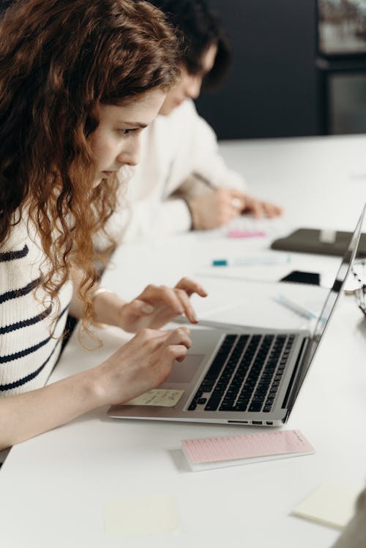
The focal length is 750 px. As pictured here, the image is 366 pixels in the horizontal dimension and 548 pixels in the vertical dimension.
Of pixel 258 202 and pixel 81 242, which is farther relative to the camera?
pixel 258 202

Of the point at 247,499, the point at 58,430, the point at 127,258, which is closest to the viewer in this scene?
the point at 247,499

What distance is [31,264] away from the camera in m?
1.04

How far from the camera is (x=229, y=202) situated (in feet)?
6.77

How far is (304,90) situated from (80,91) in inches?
151

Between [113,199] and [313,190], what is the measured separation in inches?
40.6

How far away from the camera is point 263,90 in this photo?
181 inches

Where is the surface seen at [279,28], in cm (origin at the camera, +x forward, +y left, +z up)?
(450, -58, 148)

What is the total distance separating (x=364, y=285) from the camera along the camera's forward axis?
1.26 m

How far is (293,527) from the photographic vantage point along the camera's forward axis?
29.6 inches

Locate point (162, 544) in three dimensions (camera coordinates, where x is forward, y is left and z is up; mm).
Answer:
(740, 21, -268)

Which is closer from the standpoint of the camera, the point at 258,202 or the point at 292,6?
the point at 258,202

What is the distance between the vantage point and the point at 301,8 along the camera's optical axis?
447 centimetres

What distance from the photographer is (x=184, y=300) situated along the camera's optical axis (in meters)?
1.28

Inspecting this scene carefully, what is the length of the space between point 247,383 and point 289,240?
79 centimetres

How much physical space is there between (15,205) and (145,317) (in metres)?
0.38

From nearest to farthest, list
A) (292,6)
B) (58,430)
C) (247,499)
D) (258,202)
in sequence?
(247,499) → (58,430) → (258,202) → (292,6)

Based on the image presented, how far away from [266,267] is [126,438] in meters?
0.80

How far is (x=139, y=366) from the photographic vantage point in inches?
39.9

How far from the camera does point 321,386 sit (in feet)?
3.52

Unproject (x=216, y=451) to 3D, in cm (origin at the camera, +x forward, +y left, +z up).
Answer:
(90, -4, -21)

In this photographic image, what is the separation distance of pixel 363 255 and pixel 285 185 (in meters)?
0.86

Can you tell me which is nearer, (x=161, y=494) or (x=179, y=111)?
(x=161, y=494)
